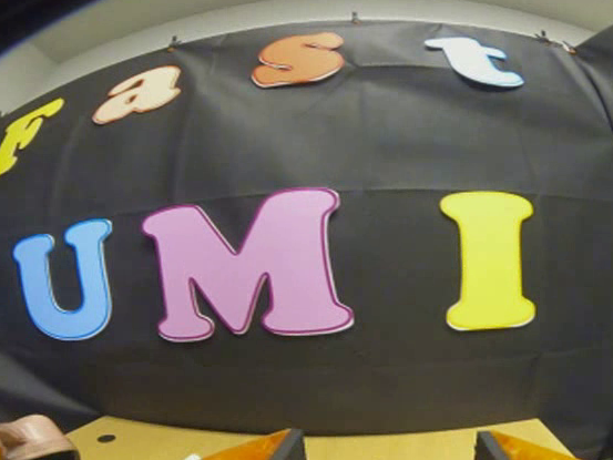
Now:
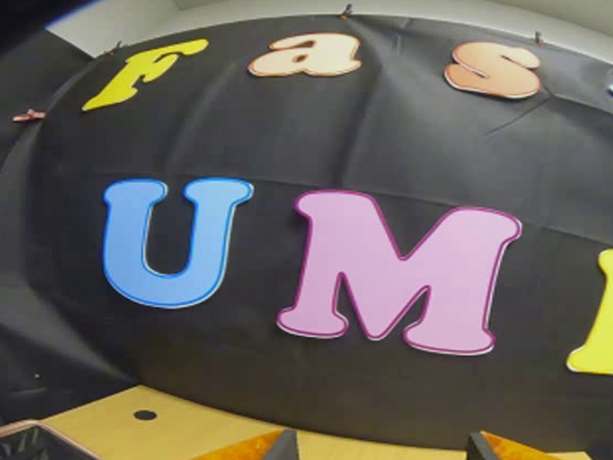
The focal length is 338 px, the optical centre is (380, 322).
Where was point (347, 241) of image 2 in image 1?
[187, 249]
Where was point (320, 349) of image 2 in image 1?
[202, 351]
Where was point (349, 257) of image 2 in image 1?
[193, 263]
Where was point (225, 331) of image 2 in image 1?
[127, 351]
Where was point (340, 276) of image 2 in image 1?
[191, 281]
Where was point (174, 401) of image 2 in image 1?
[128, 424]
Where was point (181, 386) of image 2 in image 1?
[125, 410]
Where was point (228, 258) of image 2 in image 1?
[110, 287]
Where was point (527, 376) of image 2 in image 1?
[413, 344]
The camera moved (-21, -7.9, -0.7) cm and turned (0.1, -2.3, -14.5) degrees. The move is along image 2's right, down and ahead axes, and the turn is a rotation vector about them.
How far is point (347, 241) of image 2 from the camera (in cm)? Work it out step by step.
Same point in image 1: (187, 249)
Lens distortion: too large to triangulate
Depth ≈ 53.1 cm
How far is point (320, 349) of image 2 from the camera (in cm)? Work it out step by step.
Same point in image 1: (202, 351)
Lens distortion: too large to triangulate
Depth ≈ 59.9 cm
